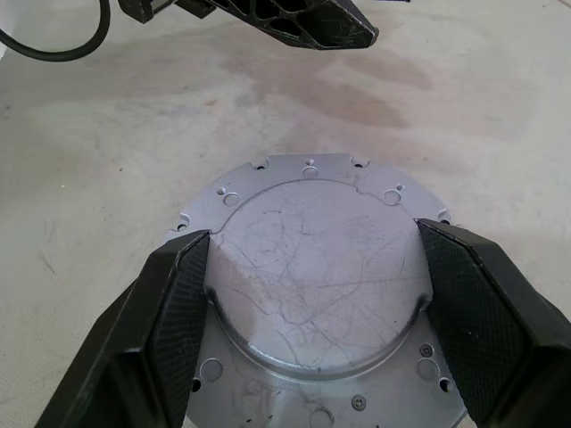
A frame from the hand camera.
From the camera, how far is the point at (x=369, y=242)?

about 9.7 cm

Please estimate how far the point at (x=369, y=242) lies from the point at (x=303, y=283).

about 2.2 cm

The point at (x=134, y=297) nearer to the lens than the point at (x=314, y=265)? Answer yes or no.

yes

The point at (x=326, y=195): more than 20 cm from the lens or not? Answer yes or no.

no

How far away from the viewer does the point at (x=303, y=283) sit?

about 9.1 cm

